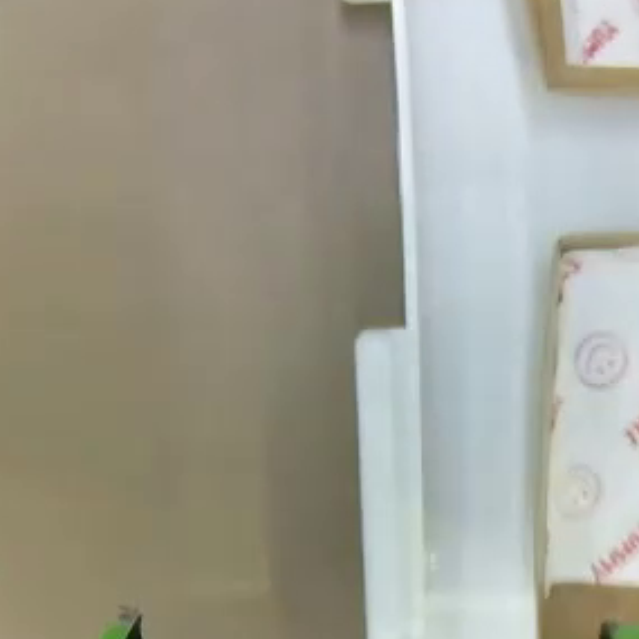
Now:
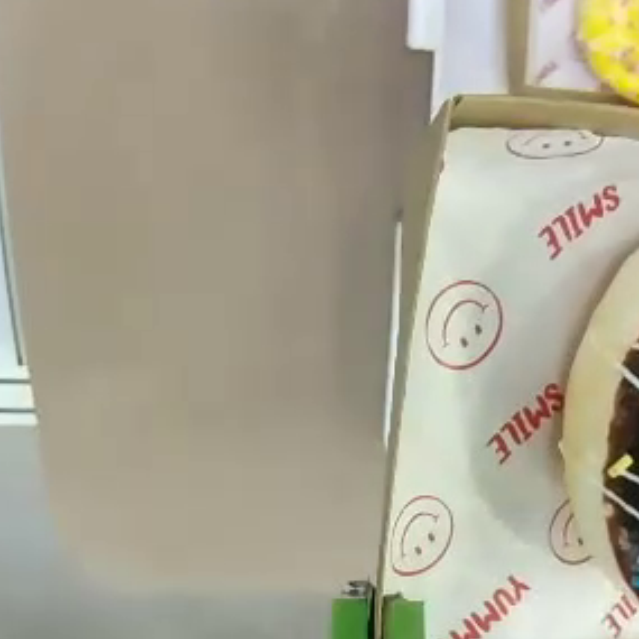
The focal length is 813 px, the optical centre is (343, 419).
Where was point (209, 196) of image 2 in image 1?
[32, 321]
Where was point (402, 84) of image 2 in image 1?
[348, 86]
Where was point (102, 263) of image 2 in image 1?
out of view
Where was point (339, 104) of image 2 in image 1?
[238, 133]
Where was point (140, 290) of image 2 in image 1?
out of view
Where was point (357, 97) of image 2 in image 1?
[269, 117]
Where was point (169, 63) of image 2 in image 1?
out of view
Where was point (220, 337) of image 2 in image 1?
[78, 569]
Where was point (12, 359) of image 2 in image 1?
out of view
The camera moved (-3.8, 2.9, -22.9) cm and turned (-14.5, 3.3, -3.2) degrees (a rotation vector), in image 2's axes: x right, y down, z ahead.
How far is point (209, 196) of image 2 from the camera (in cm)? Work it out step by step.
In image 1: (32, 321)
Lens distortion: too large to triangulate
Estimated depth ≈ 47.1 cm
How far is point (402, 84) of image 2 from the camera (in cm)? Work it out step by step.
In image 1: (348, 86)
Lens distortion: too large to triangulate
Estimated depth ≈ 43.8 cm
